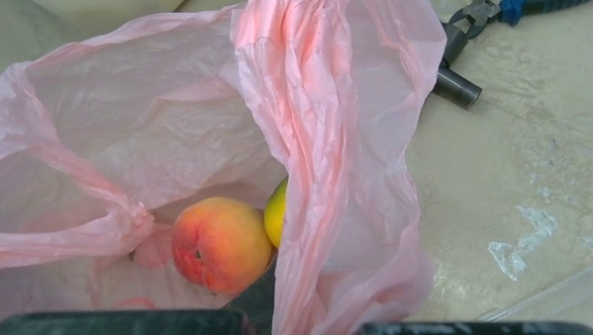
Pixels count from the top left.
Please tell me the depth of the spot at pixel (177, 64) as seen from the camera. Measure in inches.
approximately 11.0 in
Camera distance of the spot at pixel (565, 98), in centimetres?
approximately 34.6 cm
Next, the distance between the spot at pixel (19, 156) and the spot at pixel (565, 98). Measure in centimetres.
approximately 39.8 cm
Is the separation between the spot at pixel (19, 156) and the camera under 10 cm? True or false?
false
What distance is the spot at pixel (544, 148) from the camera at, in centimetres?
approximately 33.9 cm
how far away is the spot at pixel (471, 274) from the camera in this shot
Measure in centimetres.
approximately 32.8 cm
